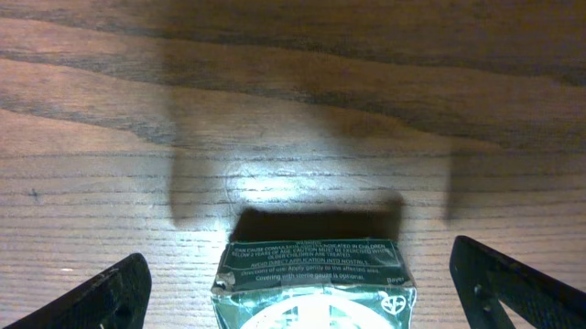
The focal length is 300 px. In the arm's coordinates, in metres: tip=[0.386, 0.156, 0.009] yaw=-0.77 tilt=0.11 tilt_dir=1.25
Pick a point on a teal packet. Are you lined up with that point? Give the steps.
Teal packet: pixel (312, 283)
Going straight down, the gripper lands at: (289, 272)
Gap right in the image ≈ 0.008 m
Gap up in the image ≈ 0.001 m
Image right, in the arm's axes = (cos(yaw), sin(yaw)) = (cos(-0.77), sin(-0.77)) = (0.718, -0.696)
Image up, in the arm's axes = (-sin(yaw), cos(yaw)) = (0.696, 0.718)
Move = gap right × image right + gap up × image up = 0.008 × (0.718, -0.696) + 0.001 × (0.696, 0.718) = (0.006, -0.005) m
Target = tip + move = (0.386, 0.156) + (0.006, -0.005) = (0.392, 0.151) m
Length of the move = √(0.006² + (-0.005)²) = 0.008 m
Lined up (within 0.02 m)? 0.008 < 0.02, so yes
